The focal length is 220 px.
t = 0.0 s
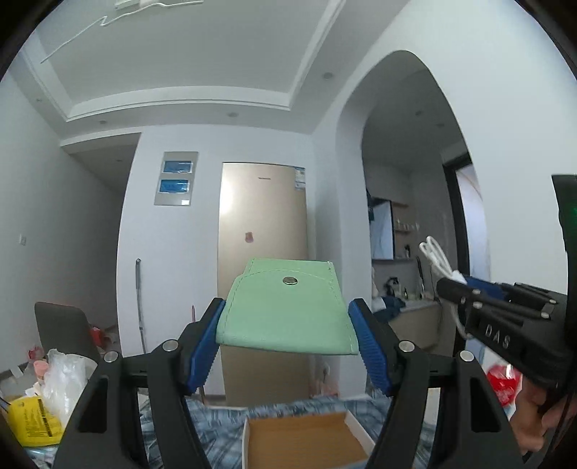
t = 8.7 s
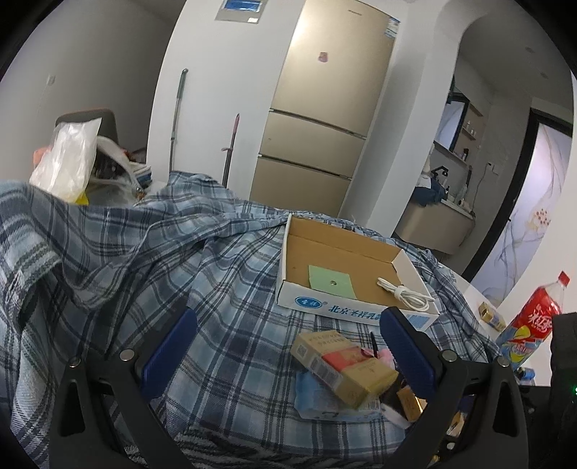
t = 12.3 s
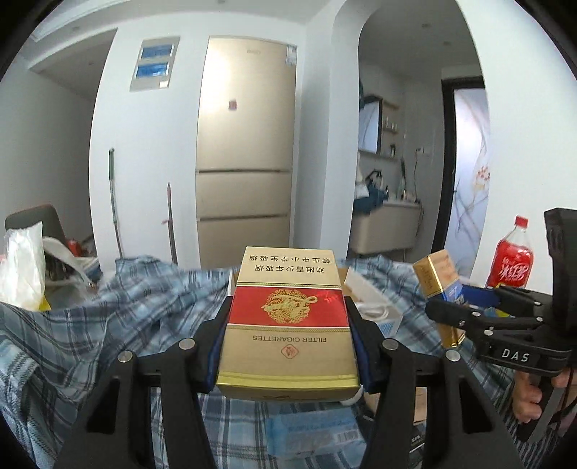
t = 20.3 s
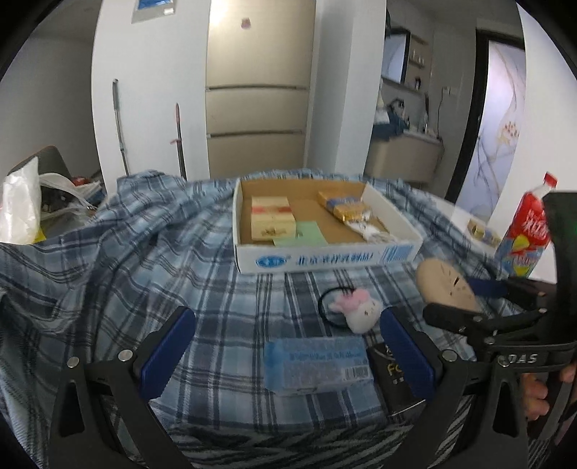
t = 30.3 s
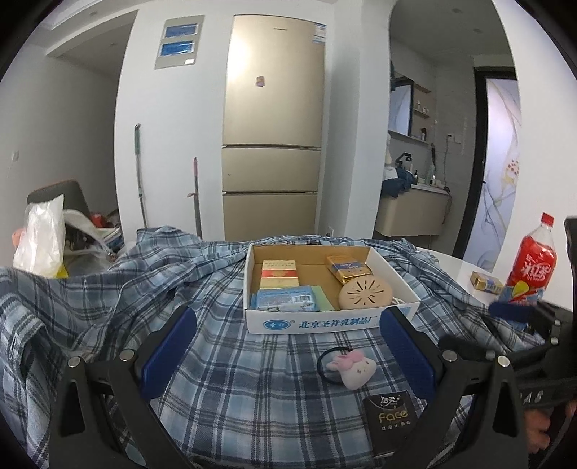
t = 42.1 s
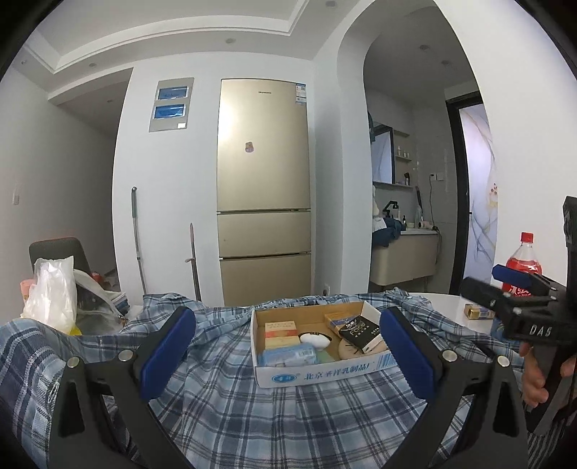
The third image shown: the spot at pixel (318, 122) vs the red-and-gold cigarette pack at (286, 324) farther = the spot at pixel (318, 122)
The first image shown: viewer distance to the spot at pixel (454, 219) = 1.68 metres
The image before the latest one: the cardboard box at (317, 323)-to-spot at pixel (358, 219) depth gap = 1.20 metres
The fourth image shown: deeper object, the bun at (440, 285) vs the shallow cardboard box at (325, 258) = the shallow cardboard box
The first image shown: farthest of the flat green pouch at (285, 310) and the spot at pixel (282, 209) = the spot at pixel (282, 209)
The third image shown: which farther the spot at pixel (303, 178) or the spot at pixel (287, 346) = the spot at pixel (303, 178)
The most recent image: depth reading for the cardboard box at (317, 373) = 0.26 metres
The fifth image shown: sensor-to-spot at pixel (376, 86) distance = 1.09 metres
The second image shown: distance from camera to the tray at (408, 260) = 0.38 metres
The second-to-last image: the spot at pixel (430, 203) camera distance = 1.50 metres
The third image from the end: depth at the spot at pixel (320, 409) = 0.13 metres
